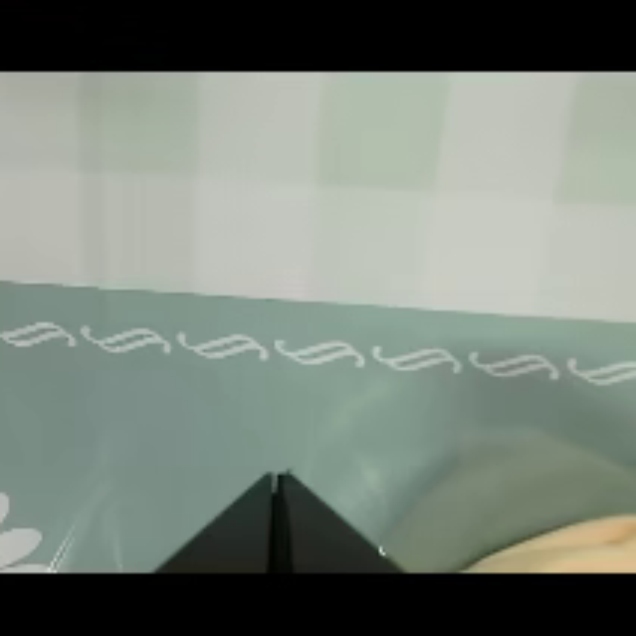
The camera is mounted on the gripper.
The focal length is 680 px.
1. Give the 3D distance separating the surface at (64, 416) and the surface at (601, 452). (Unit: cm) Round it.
22 cm
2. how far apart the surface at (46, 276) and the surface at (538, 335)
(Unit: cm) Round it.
19 cm
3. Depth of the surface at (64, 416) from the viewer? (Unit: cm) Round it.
27 cm
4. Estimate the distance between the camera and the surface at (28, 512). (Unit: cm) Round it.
28 cm
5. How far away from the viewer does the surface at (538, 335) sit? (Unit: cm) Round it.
27 cm
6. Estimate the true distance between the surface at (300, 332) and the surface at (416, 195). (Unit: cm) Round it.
7 cm
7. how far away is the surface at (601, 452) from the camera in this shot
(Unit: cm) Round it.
28 cm
